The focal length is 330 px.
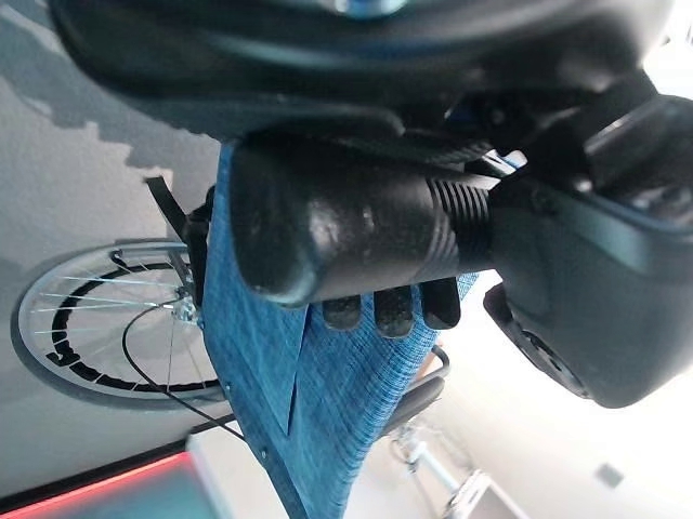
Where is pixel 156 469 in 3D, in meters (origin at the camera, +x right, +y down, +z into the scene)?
(-0.765, 0.731, 1.199)

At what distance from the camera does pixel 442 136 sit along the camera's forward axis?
6.6 centimetres

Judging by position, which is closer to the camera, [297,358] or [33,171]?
[297,358]

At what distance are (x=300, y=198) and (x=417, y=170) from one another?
29 mm

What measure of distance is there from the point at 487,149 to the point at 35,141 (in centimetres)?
77.3

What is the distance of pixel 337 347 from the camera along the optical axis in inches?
8.23

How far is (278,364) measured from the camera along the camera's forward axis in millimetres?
286

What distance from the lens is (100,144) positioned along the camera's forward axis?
600 mm

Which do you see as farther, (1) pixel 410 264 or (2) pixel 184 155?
(2) pixel 184 155

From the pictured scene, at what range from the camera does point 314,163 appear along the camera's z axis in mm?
60

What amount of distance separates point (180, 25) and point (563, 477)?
190.1 centimetres

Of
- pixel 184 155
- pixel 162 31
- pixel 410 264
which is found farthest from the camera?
pixel 184 155

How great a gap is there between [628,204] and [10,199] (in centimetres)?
84.2

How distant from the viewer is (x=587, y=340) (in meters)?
0.068

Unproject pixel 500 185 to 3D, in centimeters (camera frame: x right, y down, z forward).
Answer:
(3.2, -2.0, 7.8)

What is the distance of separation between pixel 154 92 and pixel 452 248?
66mm

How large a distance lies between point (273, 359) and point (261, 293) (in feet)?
0.818

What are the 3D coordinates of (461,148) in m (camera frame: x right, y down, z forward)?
(0.021, -0.027, 0.071)

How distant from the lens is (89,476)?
1.041 metres

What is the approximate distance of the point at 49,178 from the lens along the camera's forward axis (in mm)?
581

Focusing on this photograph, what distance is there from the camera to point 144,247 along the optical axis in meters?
0.735

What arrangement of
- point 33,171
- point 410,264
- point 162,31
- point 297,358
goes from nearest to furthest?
1. point 162,31
2. point 410,264
3. point 297,358
4. point 33,171

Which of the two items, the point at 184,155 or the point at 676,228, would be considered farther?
the point at 184,155
